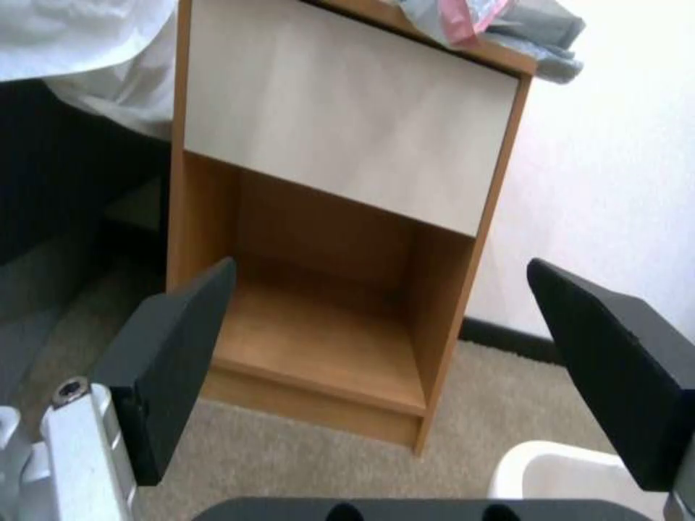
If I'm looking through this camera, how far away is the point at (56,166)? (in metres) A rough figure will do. around 0.36 metres
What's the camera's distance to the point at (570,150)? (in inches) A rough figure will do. around 30 inches
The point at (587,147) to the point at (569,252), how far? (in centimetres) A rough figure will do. around 18 centimetres
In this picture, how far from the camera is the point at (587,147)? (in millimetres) around 754 millimetres
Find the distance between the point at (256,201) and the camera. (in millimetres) around 765 millimetres
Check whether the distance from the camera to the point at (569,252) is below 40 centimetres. no
